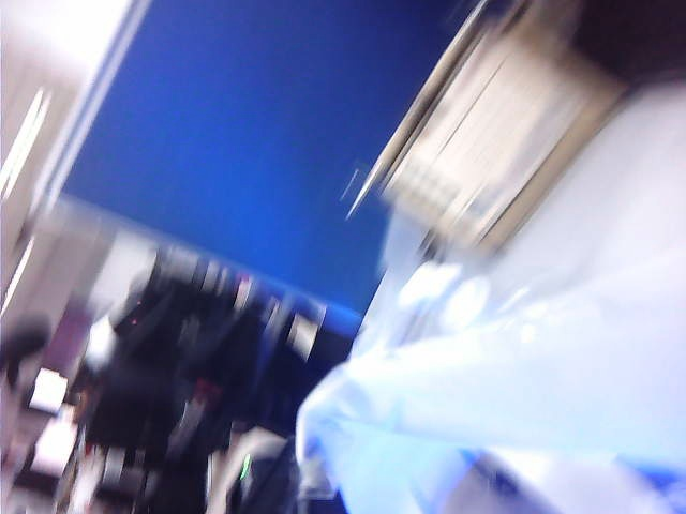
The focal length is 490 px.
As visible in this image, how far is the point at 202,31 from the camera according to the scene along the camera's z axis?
591mm

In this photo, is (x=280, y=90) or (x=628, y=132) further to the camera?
(x=280, y=90)

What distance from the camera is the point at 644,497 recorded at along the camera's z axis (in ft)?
0.954

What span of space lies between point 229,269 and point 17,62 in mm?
2813

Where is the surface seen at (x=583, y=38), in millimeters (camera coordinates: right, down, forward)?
(223, -207, 465)

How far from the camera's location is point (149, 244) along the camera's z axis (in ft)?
2.038

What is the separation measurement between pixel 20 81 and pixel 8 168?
576mm

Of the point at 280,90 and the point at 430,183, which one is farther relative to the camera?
the point at 280,90

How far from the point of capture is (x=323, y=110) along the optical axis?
0.645 metres

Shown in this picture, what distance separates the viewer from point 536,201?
1.567ft

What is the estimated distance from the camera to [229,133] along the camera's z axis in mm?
622

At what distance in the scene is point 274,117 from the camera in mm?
631

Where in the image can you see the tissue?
(504, 375)

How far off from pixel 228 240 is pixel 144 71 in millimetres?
226

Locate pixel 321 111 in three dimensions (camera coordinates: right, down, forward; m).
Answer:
(-0.037, -0.190, 0.644)

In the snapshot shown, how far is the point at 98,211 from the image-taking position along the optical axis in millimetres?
598

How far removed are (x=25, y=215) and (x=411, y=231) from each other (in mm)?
3334

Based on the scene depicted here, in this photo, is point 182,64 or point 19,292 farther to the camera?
point 19,292
